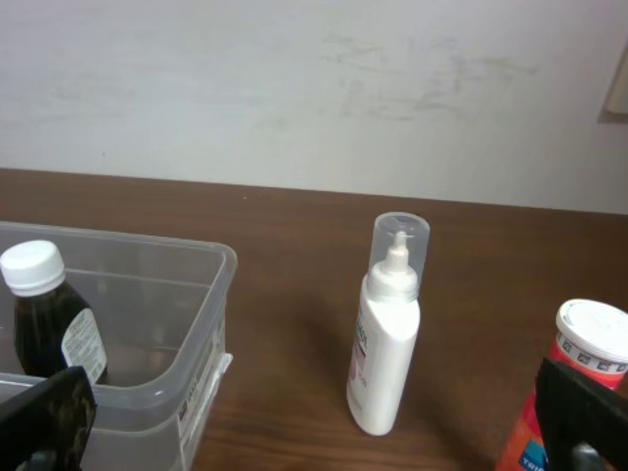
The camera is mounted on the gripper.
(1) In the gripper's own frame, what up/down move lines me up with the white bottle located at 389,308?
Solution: 6.5 cm down
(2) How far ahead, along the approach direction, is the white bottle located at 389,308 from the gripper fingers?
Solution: About 12.8 cm
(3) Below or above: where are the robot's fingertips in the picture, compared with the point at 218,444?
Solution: Above
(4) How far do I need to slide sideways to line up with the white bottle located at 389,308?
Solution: 5.1 cm right
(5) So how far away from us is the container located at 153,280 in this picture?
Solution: About 30.3 cm
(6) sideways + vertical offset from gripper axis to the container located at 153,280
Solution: 10.4 cm left, 8.5 cm down
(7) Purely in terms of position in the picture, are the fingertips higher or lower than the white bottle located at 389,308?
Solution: Lower
